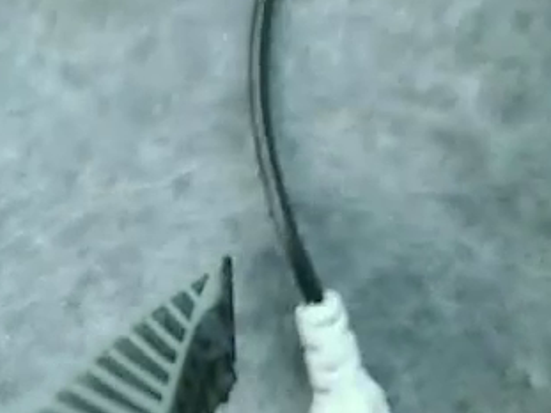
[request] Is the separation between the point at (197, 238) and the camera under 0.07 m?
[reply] No.
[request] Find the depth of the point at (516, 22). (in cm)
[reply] Roughly 13.3 cm.
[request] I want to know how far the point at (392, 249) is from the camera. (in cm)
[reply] Roughly 14.4 cm.
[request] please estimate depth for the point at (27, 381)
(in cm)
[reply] Roughly 14.8 cm.
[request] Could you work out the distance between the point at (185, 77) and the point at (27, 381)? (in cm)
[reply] Roughly 6.2 cm.
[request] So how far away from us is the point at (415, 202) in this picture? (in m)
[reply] Roughly 0.142 m.
